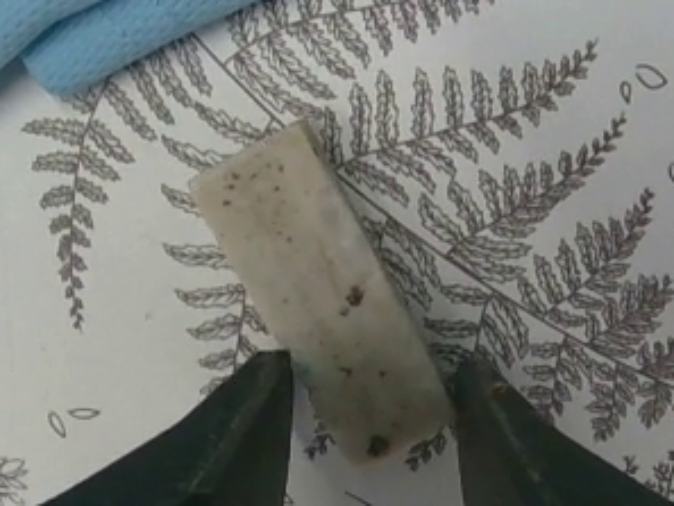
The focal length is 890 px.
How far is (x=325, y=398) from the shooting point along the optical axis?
0.145 m

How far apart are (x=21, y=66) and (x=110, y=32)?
0.021m

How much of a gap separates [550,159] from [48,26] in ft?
0.260

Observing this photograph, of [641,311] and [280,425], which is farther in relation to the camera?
[641,311]

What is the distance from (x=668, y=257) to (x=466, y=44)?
0.158 ft

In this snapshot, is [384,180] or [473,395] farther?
[384,180]

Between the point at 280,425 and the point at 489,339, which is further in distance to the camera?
the point at 489,339

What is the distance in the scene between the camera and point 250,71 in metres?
0.144

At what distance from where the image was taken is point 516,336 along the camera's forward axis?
0.490 ft

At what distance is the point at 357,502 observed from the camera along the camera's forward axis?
0.519 ft

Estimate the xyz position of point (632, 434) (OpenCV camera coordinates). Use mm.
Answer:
(51, 31, 151)

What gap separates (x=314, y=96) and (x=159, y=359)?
2.07 inches

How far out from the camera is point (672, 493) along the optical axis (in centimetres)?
15.3

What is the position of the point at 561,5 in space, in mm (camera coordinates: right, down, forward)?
(35, -39, 137)

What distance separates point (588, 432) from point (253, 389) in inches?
2.52

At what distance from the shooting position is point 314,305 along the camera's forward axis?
0.463ft

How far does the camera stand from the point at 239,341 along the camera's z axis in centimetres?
15.3

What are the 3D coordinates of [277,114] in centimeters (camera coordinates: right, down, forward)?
(-0.9, -2.2, 14.5)

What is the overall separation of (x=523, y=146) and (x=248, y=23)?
48 millimetres

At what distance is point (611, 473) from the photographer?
0.092 meters

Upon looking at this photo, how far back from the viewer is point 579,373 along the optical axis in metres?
0.150
